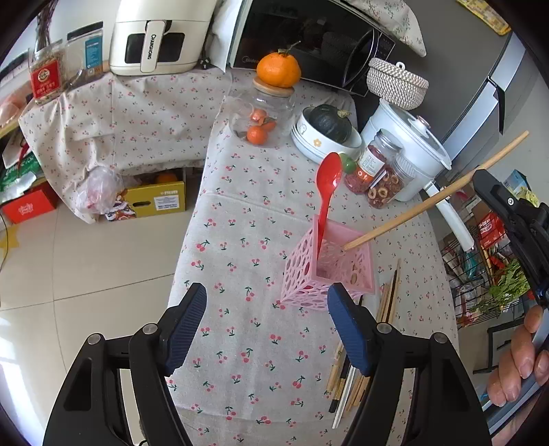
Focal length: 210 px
Going straight from the orange at (279,69) to the cherry-print tablecloth at (240,247) covers 30.8 cm.
From the viewpoint of this photo, the orange at (279,69) is 28.5 cm away.
Taking the spot at (196,209) as the reference, the spot at (205,74) is farther away by 7.0 cm.
The distance separating the spot at (109,173) and the spot at (343,372) is roughly 59.5 cm.
In this image, the depth of the cherry-print tablecloth at (240,247) is roughly 28.5 cm.
The spot at (206,243) appears at a camera distance of 27.4 cm.
The spot at (130,128) lies at a distance from the spot at (233,250) of about 39.6 cm.
